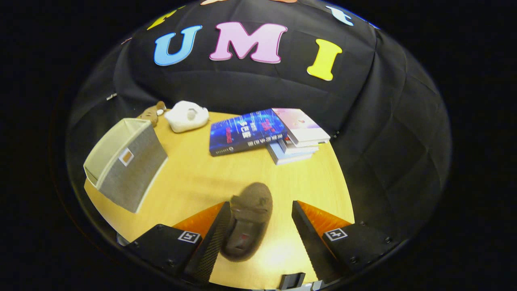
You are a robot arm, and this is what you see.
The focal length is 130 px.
Figure out the length of the blue book at (x=243, y=132). 10.3 inches
please estimate depth for the small plush toy at (x=153, y=111) 20.5 inches
depth from camera for the blue book at (x=243, y=132) 17.4 inches
